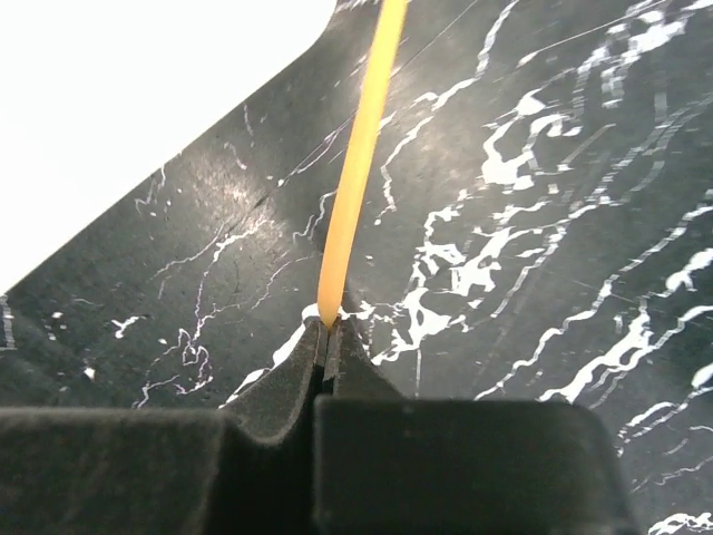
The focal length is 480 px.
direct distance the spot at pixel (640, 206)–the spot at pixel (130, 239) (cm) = 24.2
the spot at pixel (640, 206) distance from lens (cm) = 23.4
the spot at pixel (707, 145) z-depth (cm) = 22.5
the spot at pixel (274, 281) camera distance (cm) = 23.3
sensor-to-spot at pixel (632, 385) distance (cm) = 27.6
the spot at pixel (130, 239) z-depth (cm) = 22.0
